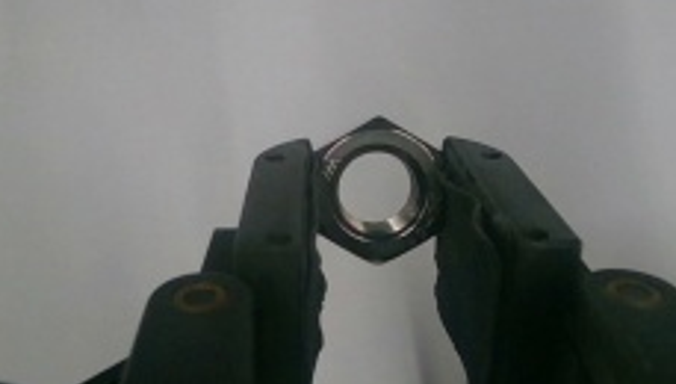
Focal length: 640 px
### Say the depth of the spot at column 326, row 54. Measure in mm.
It's about 189 mm away.

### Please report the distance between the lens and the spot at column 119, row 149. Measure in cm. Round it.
18 cm or so.

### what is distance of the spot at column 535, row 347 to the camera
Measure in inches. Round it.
I'd estimate 3 in.

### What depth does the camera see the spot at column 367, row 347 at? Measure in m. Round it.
Maybe 0.19 m.

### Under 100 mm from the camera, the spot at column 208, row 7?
no

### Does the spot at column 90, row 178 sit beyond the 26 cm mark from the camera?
no

